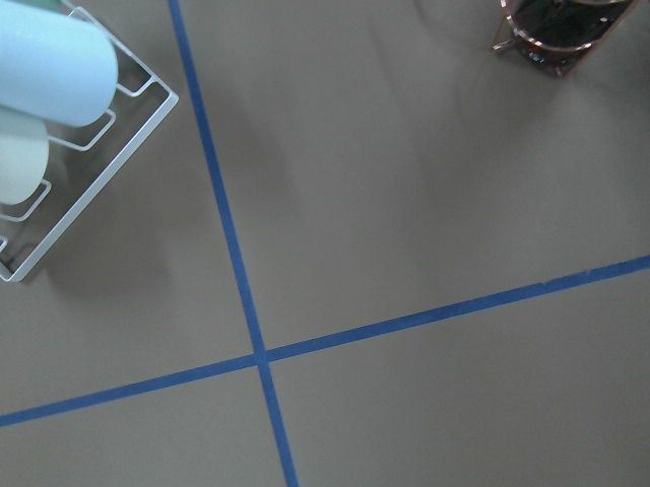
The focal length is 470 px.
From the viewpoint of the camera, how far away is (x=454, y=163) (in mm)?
379

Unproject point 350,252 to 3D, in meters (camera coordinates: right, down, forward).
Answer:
(0.021, 0.005, 0.387)

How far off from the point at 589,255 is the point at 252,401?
29.1cm

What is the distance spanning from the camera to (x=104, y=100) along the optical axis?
0.33m

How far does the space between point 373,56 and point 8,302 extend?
391mm

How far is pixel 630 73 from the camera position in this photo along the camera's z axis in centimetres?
36.4

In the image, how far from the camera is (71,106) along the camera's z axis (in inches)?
12.53

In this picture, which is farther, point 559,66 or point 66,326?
point 66,326

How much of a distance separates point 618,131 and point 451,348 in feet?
0.69

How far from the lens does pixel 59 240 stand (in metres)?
0.42

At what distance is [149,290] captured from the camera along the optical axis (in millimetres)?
409

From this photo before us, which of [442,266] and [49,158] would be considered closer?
[442,266]

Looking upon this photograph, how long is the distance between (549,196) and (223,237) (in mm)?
265

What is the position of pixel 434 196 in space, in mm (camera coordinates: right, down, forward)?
(87, -40, 380)

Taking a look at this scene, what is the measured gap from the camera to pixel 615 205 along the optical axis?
360 mm

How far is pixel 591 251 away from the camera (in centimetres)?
36.1

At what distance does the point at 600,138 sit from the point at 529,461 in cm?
25.4

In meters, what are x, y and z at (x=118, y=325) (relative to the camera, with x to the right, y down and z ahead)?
(-0.180, 0.069, 0.412)

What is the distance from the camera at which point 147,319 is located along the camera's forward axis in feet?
1.34

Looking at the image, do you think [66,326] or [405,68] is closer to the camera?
[405,68]

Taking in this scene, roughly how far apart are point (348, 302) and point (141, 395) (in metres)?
0.20
